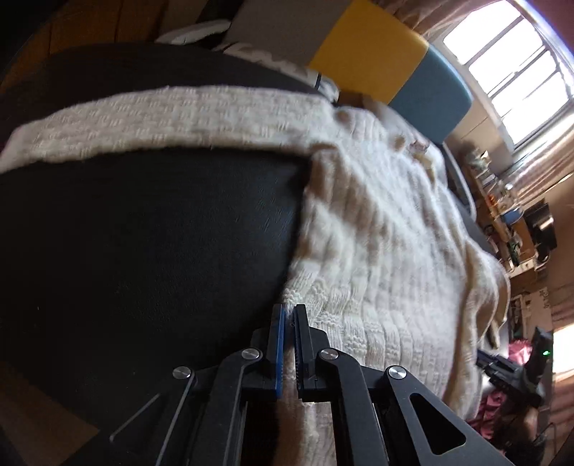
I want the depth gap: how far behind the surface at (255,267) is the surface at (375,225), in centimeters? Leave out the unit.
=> 4.9
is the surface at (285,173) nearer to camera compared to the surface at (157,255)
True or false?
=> false
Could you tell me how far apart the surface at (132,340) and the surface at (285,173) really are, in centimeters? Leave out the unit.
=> 18.7
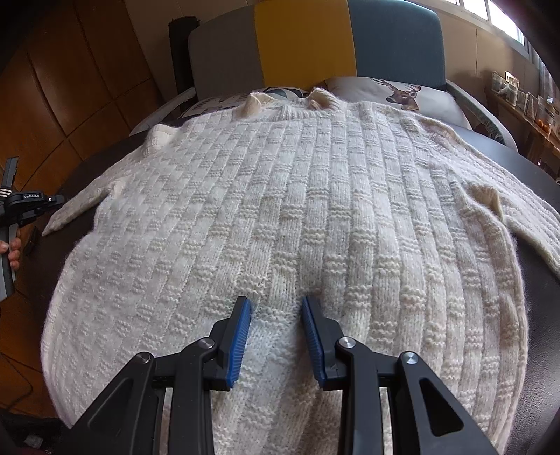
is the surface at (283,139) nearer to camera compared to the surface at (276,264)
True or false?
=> false
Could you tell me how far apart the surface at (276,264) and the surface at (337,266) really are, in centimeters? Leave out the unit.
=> 3.6
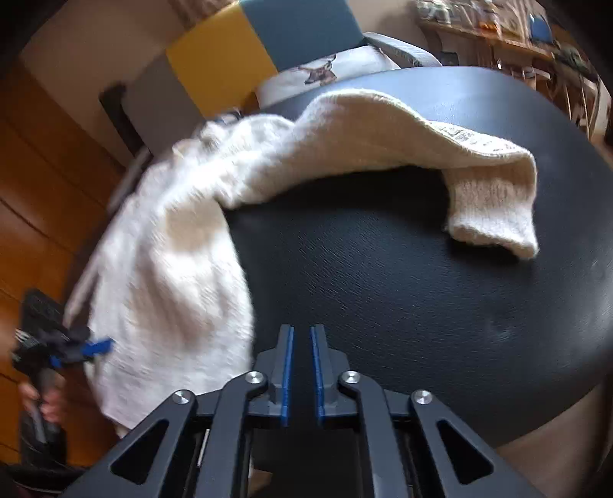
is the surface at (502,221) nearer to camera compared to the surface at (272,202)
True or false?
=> true
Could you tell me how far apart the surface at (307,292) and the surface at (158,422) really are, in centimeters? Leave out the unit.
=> 13.0
